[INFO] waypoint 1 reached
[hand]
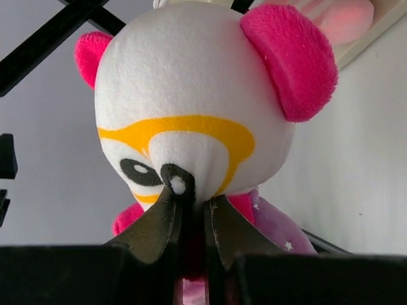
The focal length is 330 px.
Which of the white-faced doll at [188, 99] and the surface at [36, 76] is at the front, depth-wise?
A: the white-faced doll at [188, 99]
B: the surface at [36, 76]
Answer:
A
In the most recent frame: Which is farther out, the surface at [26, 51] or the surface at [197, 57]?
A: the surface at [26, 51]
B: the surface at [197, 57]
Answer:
A
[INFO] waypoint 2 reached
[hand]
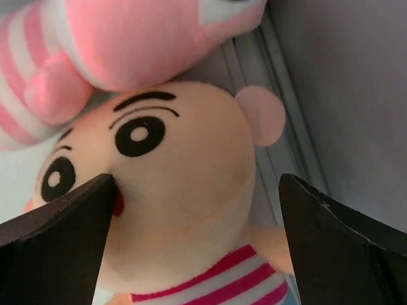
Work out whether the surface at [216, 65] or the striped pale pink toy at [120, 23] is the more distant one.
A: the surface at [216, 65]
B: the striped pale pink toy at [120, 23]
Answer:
A
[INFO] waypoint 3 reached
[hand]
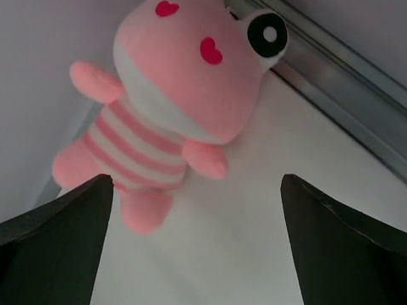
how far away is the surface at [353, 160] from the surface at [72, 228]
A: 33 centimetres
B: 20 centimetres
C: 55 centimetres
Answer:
B
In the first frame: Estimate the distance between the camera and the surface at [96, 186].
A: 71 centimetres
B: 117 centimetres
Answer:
A
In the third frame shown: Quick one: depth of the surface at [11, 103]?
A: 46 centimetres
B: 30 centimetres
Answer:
B
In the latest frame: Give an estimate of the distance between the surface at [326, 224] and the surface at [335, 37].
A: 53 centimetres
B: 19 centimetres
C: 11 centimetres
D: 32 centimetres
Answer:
B
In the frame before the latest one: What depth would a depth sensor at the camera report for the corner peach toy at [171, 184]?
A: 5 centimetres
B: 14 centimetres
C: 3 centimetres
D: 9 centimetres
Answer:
B
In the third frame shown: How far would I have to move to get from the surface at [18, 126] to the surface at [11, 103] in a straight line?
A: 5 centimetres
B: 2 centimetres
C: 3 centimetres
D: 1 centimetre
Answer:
C
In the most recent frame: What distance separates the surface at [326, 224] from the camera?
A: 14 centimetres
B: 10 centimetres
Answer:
B
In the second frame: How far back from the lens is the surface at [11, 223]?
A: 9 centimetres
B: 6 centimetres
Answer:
A
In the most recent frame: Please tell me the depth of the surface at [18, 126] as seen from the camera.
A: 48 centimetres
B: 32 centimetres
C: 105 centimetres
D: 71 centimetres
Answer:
B
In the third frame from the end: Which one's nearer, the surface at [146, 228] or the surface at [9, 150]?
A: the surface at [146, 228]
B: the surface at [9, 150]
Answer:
A
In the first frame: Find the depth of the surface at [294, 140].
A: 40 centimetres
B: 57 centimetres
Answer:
B
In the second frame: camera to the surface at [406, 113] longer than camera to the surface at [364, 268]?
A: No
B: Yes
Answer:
B
